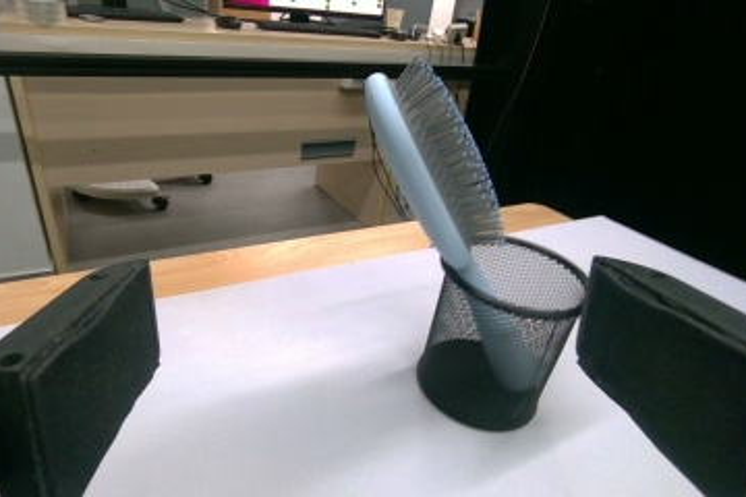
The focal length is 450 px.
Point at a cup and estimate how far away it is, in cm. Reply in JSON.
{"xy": [533, 319], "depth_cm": 23.8}
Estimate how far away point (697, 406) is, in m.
0.067
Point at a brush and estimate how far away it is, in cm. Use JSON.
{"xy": [427, 145], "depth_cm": 21.6}
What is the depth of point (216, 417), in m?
0.277
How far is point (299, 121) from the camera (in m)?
1.484
